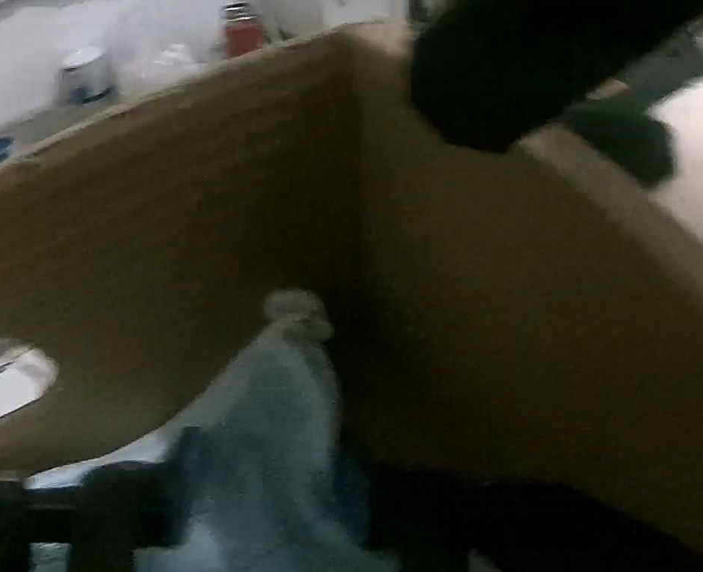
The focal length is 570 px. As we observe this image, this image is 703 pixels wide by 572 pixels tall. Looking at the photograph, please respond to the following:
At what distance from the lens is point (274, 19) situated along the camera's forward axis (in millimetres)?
1437

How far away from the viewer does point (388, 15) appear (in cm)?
140.8

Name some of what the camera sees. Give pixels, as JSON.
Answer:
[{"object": "open cardboard box", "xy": [113, 248]}, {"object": "blue-grey plush toy", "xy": [278, 421]}]

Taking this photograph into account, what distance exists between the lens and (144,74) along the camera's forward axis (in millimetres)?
1188

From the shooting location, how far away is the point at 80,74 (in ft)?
3.91

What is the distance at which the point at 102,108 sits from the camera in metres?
1.21

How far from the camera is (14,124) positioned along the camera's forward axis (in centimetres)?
119.1

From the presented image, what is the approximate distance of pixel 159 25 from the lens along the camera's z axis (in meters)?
1.29
